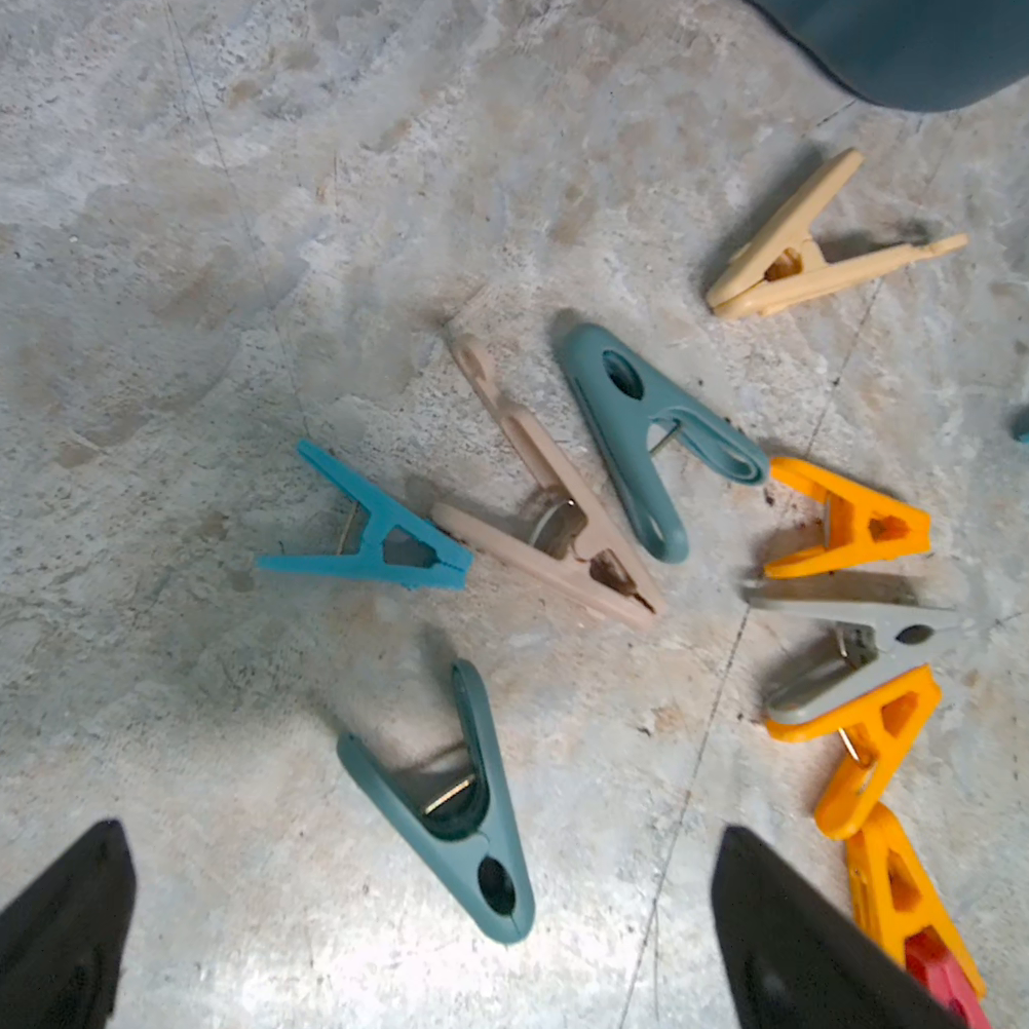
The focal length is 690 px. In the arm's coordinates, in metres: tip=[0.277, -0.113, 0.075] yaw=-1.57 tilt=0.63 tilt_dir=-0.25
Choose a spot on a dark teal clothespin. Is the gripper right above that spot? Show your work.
Dark teal clothespin: pixel (450, 804)
Going straight down, the gripper lands at: (371, 724)
Gap right in the image ~ 0.018 m
Gap up in the image ~ -0.016 m
Image right, in the arm's axes = (cos(yaw), sin(yaw)) = (cos(-1.57), sin(-1.57)) = (0.001, -1.000)
Image up, in the arm's axes = (-sin(yaw), cos(yaw)) = (1.000, 0.001)
Move = gap right * image right + gap up * image up = 0.018 * (0.001, -1.000) + (-0.016) * (1.000, 0.001) = (-0.016, -0.018) m
Goal = tip + move = (0.277, -0.113) + (-0.016, -0.018) = (0.261, -0.131) m
Distance to move = sqrt((-0.016)**2 + (-0.018)**2) = 0.024 m
Lined up (within 0.02 m)? 0.024 >= 0.02, so no
